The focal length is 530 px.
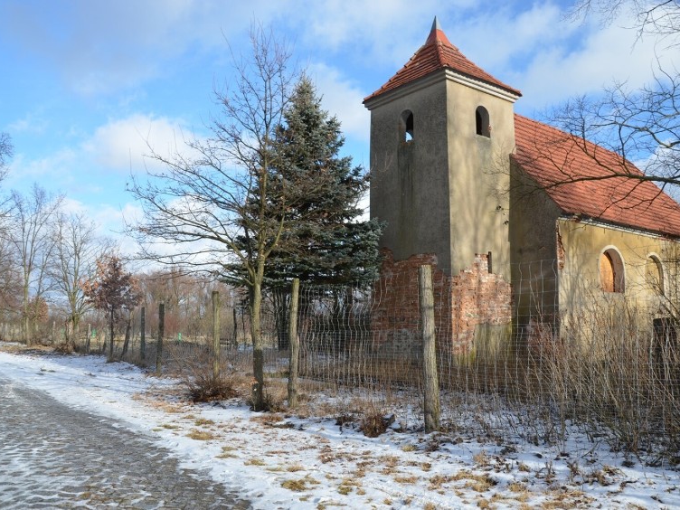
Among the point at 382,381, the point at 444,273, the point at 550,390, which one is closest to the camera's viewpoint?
the point at 550,390

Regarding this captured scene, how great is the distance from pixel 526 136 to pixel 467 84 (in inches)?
148

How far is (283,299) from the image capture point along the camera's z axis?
15554 millimetres

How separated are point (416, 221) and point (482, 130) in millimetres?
3377

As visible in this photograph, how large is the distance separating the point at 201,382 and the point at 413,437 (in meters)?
5.00

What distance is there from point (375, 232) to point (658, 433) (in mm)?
10040

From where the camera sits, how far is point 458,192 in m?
14.0

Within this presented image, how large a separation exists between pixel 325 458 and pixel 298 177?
5678mm

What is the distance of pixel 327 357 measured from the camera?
991 cm

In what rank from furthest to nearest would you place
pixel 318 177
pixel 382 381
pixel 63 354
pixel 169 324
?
1. pixel 169 324
2. pixel 63 354
3. pixel 318 177
4. pixel 382 381

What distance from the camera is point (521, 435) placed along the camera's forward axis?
6.22 meters

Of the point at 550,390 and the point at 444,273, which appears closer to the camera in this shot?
the point at 550,390

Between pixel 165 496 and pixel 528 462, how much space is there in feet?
11.4

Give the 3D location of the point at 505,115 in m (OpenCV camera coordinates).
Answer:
(4.90, -4.12, 15.59)

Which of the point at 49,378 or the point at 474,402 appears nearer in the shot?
the point at 474,402

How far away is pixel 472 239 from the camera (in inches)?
559

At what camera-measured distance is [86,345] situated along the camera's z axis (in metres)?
26.7

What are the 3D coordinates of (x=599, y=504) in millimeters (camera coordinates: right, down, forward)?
(2089, 2001, 4240)

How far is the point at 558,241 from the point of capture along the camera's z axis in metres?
13.8

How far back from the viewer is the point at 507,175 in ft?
50.1

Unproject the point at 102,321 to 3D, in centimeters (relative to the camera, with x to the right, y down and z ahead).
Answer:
(-2461, 689, 5518)

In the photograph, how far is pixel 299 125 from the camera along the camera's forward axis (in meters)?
12.3

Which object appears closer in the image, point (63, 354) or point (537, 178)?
point (537, 178)
